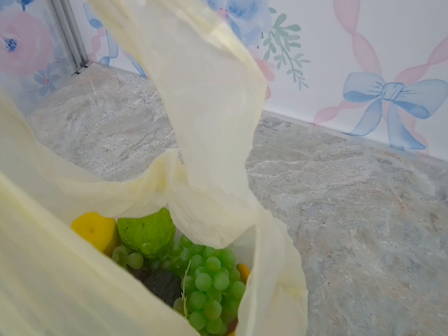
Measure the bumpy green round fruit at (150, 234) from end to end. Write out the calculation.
Actual size ≈ 6.5 cm
Endpoints: (122, 242), (174, 229)
Apparent size = sqrt((174 - 122)^2 + (242 - 229)^2) = 54 px
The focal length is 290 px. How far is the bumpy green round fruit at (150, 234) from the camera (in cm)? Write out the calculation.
Depth = focal length * actual size / apparent size = 290 * 6.5 / 54 = 34.9 cm
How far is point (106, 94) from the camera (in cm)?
63.5
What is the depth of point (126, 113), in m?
0.593
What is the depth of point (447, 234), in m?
0.407
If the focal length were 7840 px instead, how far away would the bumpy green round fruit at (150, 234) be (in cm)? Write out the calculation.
Depth = focal length * actual size / apparent size = 7840 * 6.5 / 54 = 943.7 cm
